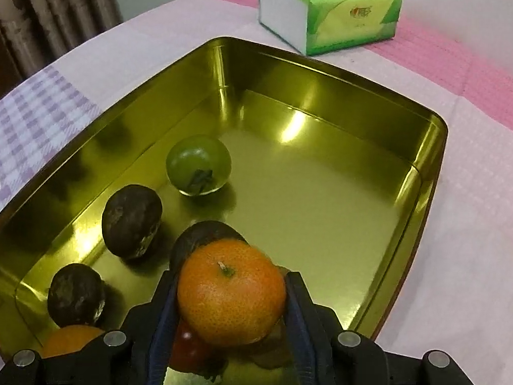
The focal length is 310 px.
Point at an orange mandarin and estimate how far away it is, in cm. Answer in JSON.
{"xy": [231, 298], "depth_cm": 9.6}
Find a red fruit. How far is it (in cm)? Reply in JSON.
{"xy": [188, 349], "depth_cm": 11.5}
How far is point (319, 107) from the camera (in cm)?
20.6
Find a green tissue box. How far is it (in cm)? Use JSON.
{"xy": [329, 10], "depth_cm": 23.5}
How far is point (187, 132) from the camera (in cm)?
21.8
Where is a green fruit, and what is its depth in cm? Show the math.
Position in the image: (198, 164)
Endpoints: (166, 171), (231, 159)
Size in pixels = √((231 - 166)² + (171 - 159)²) = 66 px
True size ≈ 3.7 cm
Depth = focal length × true size / size in pixels = 310 × 3.7 / 66 = 17.4 cm
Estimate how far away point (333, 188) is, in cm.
18.1
